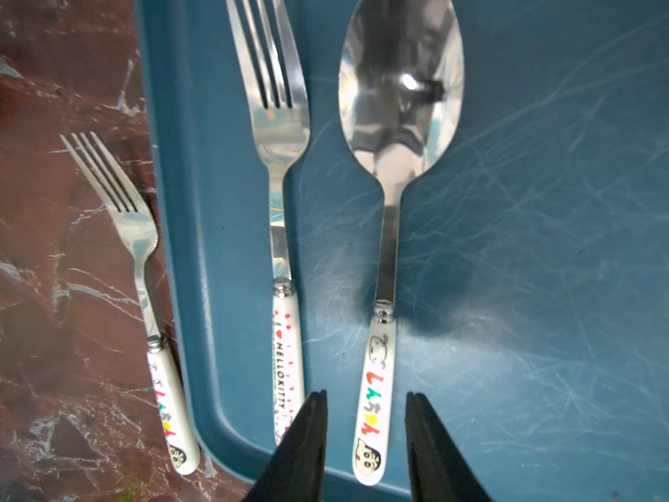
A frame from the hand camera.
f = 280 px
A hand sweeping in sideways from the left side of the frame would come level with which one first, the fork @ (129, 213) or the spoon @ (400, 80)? the fork
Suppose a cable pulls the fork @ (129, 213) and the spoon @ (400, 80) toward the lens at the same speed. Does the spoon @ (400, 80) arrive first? yes
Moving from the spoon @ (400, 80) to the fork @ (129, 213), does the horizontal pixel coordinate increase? no
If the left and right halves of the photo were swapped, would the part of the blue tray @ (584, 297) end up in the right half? no
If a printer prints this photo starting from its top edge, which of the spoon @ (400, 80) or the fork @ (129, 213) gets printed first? the spoon
